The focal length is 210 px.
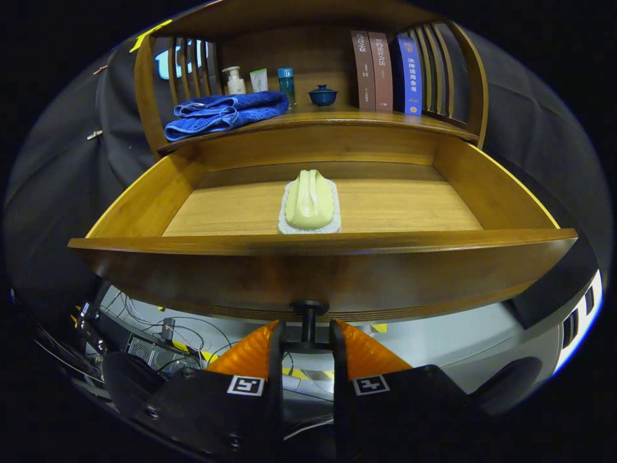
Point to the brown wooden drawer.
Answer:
[324, 211]

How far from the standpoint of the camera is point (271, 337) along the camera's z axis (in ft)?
0.333

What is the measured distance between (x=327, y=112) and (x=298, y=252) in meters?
0.342

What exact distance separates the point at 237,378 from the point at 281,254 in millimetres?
64

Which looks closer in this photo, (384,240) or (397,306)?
(384,240)

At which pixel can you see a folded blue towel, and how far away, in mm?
(225, 110), 252 mm

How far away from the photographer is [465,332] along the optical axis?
24.74 inches

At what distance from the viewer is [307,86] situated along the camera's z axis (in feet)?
1.481

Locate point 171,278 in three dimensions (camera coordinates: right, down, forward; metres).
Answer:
(-0.094, 0.036, 0.118)

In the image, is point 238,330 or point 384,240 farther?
point 238,330

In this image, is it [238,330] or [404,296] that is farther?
[238,330]

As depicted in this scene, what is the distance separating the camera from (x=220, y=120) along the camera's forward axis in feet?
0.796

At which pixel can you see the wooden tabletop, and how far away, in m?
[344, 116], 0.262 m

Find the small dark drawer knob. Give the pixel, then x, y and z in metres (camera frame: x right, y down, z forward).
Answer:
[308, 314], at (0.000, 0.057, 0.118)

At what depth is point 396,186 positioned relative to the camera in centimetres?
31.2

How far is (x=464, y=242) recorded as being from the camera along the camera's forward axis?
0.267 ft

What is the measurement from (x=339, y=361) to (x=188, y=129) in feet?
1.244

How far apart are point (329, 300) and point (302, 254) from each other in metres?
0.050

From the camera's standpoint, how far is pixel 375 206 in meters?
0.279

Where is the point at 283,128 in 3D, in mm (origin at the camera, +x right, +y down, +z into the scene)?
(-35, -166, 260)

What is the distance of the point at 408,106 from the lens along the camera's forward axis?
33.2cm
